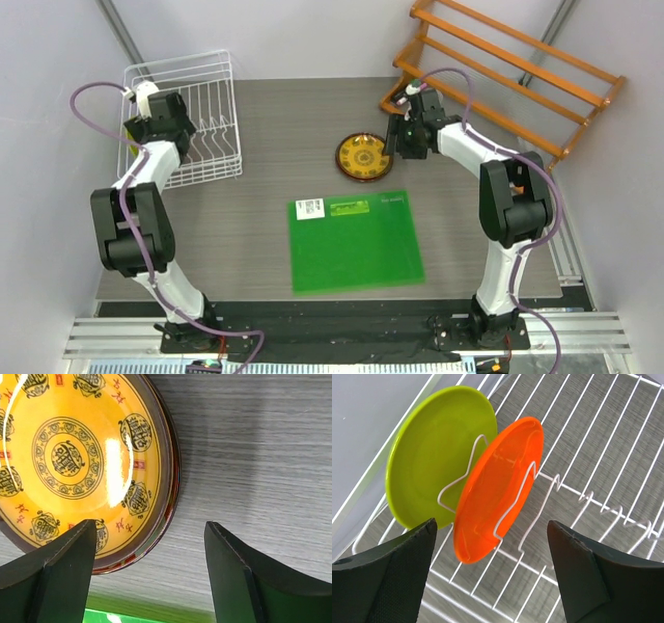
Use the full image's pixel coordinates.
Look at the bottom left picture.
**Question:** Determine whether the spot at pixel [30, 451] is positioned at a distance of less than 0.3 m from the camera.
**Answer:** Yes.

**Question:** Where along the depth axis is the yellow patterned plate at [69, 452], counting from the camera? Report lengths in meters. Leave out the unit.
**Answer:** 0.191

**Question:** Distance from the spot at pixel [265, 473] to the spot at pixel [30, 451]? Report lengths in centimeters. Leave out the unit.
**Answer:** 15.1

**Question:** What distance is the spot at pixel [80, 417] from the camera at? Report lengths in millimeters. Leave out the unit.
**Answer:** 180

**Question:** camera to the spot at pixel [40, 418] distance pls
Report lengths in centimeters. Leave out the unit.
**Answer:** 18.8

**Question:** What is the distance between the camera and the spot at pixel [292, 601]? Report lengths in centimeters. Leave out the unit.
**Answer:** 5.7

